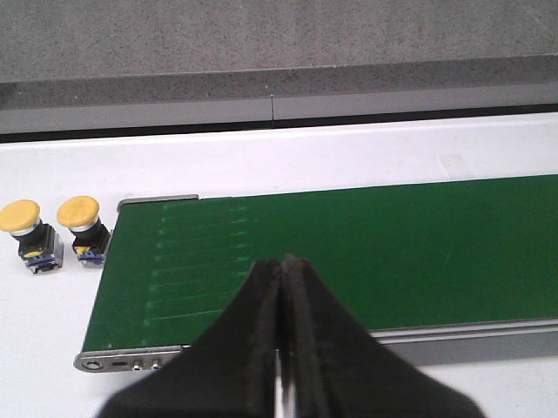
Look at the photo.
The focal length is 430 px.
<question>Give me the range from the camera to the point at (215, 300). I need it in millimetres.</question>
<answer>344 mm</answer>
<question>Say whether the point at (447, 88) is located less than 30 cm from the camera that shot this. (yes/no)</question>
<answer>no</answer>
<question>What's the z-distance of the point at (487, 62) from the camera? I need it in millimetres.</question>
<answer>537 mm</answer>
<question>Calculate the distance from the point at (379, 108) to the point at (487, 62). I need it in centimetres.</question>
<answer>14.1 cm</answer>
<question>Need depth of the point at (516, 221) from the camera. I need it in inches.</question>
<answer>15.3 in</answer>
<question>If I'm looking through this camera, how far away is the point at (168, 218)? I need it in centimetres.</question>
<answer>40.7 cm</answer>
